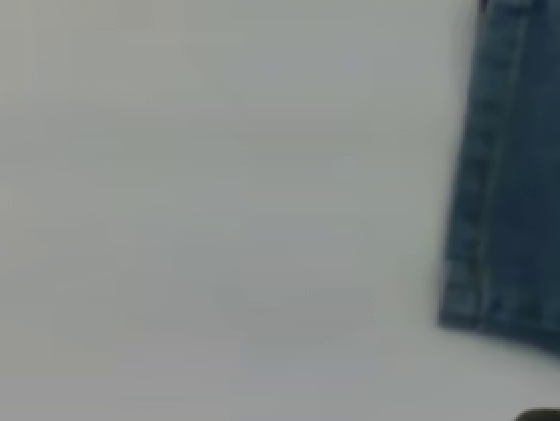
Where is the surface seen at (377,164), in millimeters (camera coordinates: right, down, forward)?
(45, -21, 568)

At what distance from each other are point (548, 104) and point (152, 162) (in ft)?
0.607

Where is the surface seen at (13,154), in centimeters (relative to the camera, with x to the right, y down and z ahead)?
(-11.9, -2.5, 57.1)

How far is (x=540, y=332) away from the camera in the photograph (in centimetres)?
51.3

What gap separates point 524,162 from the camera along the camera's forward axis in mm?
556

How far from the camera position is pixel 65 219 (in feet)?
1.815

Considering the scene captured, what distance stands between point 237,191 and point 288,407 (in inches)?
4.22

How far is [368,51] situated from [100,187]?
146mm

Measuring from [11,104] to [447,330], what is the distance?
0.746 feet

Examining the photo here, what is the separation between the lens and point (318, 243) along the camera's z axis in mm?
546

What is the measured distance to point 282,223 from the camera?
0.551m

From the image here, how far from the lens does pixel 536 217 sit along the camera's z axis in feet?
1.771

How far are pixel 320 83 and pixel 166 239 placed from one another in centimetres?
11.0

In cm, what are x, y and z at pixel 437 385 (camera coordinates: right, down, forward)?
(6.5, 7.3, 51.0)

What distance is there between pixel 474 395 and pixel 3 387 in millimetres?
191

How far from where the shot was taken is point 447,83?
23.32 inches

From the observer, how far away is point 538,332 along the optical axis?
51.3 centimetres

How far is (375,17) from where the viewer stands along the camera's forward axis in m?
0.615
